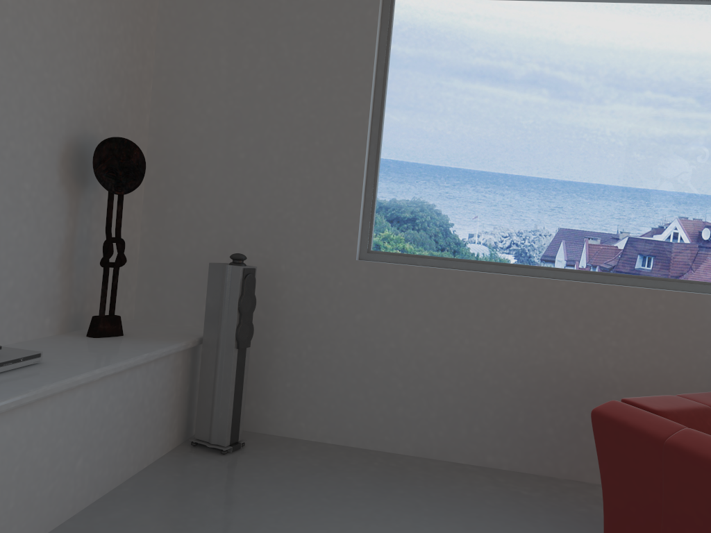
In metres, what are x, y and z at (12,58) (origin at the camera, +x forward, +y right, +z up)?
(2.90, -1.62, 0.98)

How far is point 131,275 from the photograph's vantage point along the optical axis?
413 centimetres

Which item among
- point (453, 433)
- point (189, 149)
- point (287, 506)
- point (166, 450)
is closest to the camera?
point (287, 506)

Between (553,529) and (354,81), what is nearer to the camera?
(553,529)

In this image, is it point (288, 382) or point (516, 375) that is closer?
point (516, 375)

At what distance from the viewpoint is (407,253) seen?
4.01 m

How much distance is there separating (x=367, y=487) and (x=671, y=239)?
2.32 m

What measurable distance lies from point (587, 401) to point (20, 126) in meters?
3.44

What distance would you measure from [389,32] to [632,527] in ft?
10.2

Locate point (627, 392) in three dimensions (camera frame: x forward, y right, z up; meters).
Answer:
(3.66, 1.62, -0.75)

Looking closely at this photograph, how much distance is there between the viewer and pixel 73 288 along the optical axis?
3529 millimetres

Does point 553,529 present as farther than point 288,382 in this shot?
No

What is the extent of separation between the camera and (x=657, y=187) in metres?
3.73

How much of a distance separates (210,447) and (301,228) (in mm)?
1467

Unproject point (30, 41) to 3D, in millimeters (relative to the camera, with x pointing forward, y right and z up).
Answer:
(3002, -1586, 1098)

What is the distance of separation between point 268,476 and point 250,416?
78cm

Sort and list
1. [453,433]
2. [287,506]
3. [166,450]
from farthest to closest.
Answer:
[453,433]
[166,450]
[287,506]

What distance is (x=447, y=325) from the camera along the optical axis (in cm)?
384

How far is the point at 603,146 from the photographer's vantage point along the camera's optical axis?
3779 mm

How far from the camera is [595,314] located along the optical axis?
3.68 metres

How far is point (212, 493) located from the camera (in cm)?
307

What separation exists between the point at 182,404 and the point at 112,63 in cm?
209

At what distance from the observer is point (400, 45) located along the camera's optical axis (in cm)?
398
